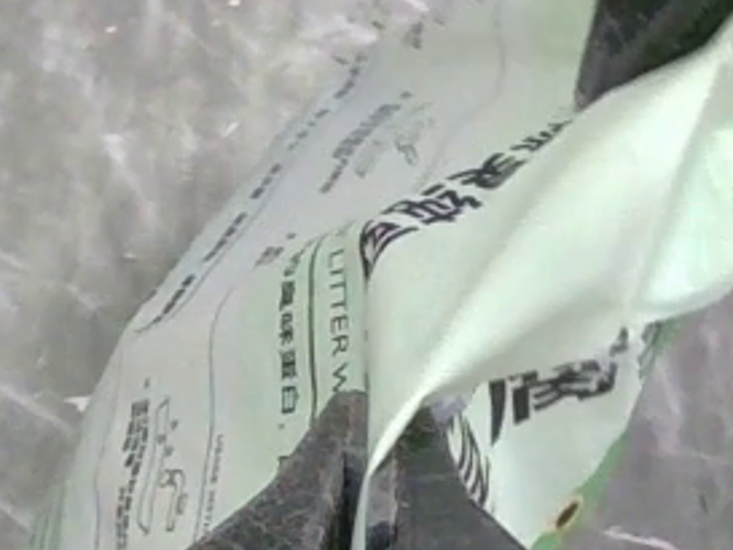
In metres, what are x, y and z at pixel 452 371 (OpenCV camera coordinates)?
(0.009, 0.010, 0.125)

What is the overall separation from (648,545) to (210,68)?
0.737ft

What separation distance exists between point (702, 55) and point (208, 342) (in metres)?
0.10

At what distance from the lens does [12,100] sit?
37.9 centimetres

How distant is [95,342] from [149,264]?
1.19 inches

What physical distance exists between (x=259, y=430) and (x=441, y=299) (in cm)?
5.9

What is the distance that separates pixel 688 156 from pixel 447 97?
0.302ft

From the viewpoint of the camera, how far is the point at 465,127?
216 millimetres

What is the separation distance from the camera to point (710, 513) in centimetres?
41.4

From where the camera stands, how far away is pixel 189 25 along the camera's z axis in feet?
1.33

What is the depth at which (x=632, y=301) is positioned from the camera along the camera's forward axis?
139 mm

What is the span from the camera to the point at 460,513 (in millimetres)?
101

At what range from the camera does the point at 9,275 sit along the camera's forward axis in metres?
0.36

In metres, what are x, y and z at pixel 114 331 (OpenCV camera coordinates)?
(-0.078, 0.018, 0.369)

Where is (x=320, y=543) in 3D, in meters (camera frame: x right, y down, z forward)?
(-0.004, 0.022, 0.096)

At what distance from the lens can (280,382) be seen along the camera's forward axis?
0.591 ft

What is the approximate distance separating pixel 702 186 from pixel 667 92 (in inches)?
0.51

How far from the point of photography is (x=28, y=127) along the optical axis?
37.8cm
